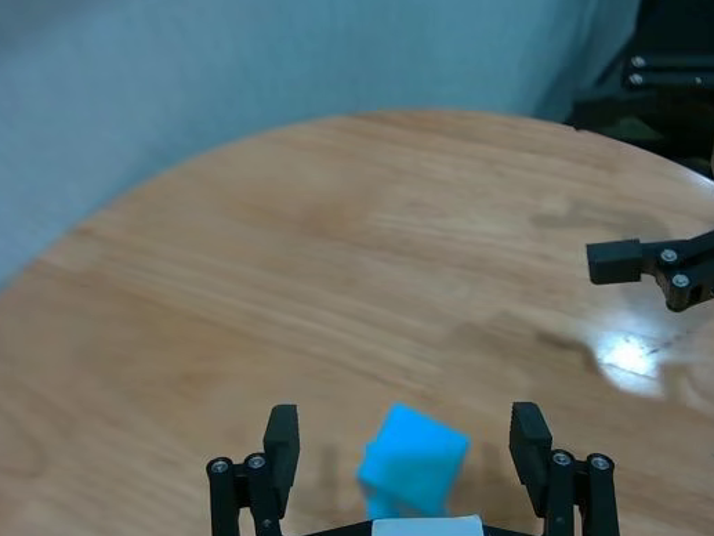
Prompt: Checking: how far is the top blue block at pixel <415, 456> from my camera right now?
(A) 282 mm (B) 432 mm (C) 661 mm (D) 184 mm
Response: D

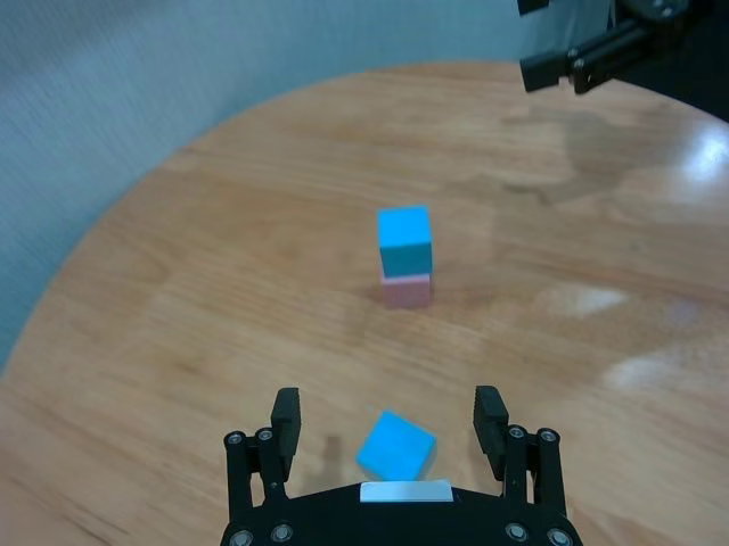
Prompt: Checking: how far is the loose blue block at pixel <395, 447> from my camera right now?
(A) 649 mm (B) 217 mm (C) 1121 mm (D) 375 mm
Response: B

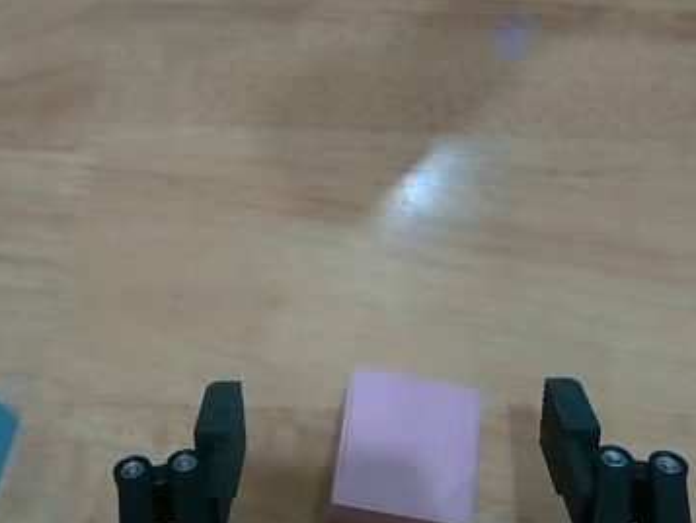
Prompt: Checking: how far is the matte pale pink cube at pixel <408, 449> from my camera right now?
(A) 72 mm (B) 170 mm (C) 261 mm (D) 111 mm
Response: B

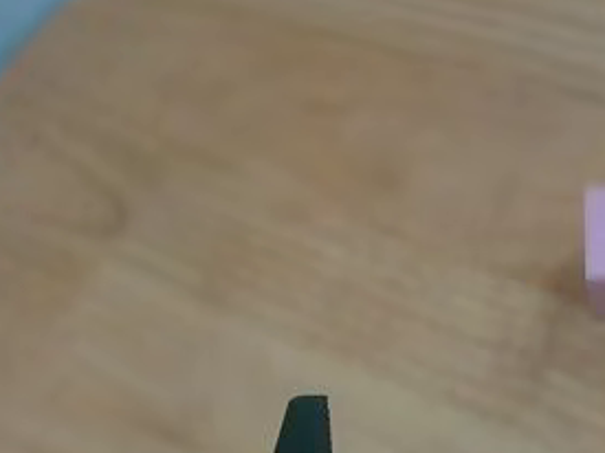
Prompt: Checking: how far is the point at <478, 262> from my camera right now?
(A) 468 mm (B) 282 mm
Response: B

